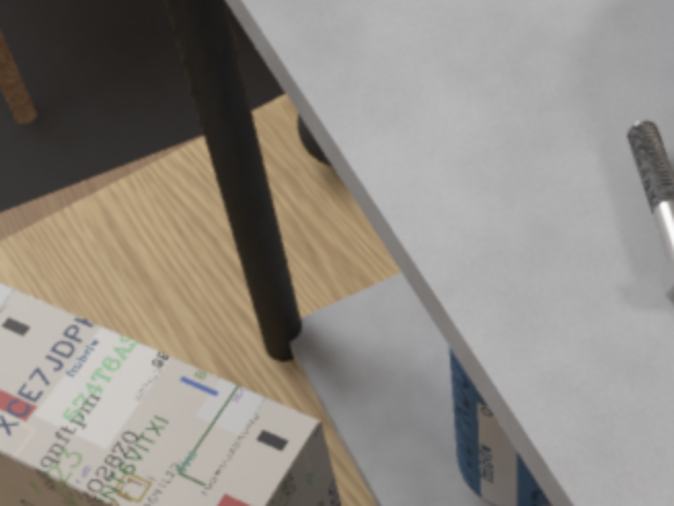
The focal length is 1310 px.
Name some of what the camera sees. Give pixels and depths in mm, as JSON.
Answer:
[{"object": "box", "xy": [130, 457], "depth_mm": 477}, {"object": "bolt", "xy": [672, 223], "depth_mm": 304}]

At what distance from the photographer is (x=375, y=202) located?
330 millimetres

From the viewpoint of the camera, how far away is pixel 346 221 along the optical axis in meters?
0.659

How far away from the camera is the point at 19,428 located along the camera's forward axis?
49.0 centimetres

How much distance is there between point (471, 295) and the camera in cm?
31.0

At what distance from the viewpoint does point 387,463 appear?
21.90 inches

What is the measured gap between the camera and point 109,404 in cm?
49.2

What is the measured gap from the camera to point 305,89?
1.171 feet
